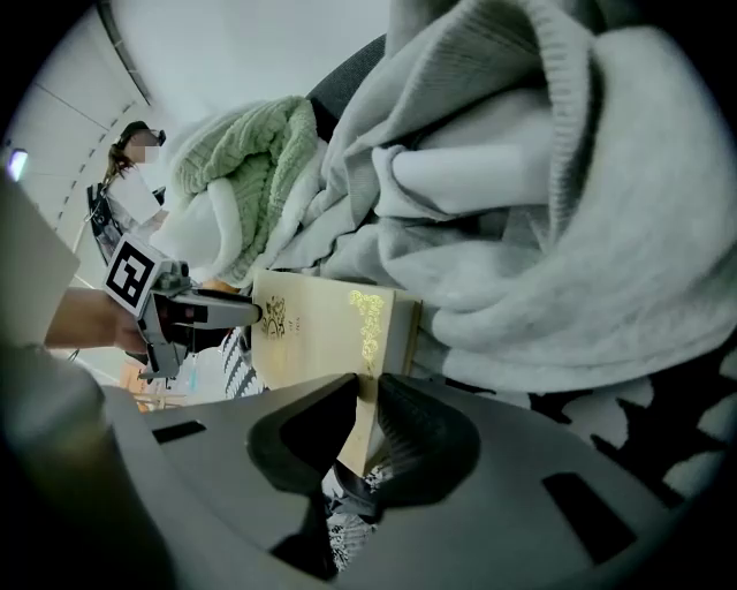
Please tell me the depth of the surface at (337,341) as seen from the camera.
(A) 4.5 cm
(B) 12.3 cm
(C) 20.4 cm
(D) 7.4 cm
B
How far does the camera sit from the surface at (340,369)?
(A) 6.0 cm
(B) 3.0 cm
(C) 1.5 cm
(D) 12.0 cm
D
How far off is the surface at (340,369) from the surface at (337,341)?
2.1 cm
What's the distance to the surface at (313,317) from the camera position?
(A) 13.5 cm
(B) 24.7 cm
A
